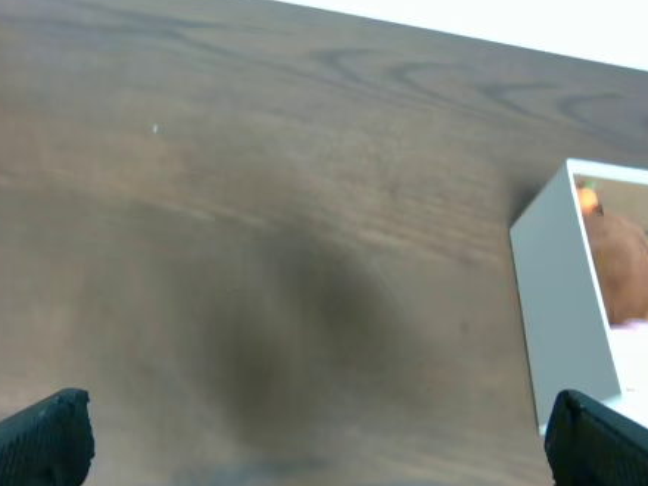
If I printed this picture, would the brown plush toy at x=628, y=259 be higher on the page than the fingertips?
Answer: yes
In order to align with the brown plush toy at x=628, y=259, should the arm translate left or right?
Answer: right
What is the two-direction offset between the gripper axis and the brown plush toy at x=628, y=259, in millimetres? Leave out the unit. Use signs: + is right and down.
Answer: (223, 83)
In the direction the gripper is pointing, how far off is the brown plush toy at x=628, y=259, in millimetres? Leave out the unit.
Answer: 226
